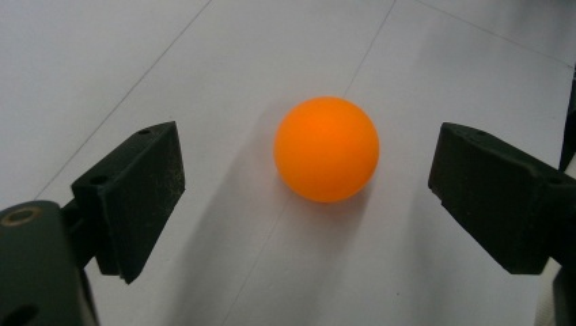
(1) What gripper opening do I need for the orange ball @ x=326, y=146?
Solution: 3.7 cm
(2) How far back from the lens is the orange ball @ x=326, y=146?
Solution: 9.9 cm
